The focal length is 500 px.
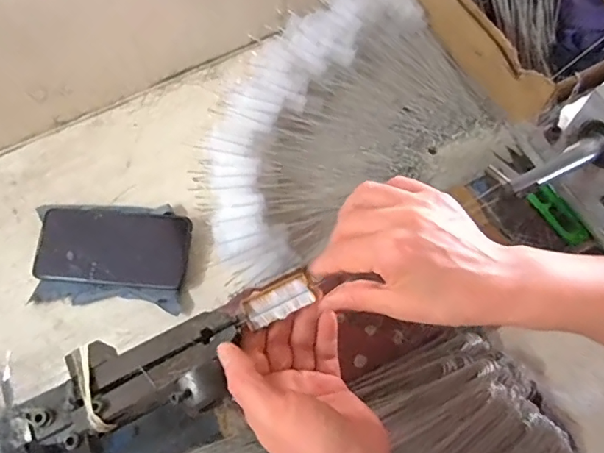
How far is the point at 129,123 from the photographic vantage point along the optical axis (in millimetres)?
611

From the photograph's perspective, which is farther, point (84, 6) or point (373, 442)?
point (84, 6)

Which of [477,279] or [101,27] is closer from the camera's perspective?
[477,279]

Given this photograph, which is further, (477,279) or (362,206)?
(362,206)

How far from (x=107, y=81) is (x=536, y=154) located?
0.48 m

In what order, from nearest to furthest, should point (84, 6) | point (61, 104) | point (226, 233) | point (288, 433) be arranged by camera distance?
1. point (288, 433)
2. point (226, 233)
3. point (84, 6)
4. point (61, 104)

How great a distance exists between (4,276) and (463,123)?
0.53m

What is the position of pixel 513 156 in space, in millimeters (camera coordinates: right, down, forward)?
(215, -71, 514)

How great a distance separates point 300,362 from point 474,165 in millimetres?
332

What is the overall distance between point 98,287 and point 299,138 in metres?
0.26

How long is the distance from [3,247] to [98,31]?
0.26m

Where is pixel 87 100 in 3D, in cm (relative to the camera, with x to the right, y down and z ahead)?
(-26.1, -15.3, 60.9)

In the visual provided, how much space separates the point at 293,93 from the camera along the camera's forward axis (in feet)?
1.79

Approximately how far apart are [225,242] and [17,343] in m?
0.25

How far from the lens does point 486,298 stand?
0.29 metres

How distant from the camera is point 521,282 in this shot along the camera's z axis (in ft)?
0.97

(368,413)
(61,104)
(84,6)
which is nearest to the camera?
(368,413)

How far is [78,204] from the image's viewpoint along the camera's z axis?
22.23 inches

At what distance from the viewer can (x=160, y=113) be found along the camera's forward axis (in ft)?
2.02

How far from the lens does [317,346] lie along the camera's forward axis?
1.187 feet

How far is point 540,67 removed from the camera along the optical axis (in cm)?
56.0

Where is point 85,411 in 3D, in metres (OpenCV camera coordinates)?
(-0.138, 0.118, 0.319)

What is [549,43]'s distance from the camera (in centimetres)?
56.8
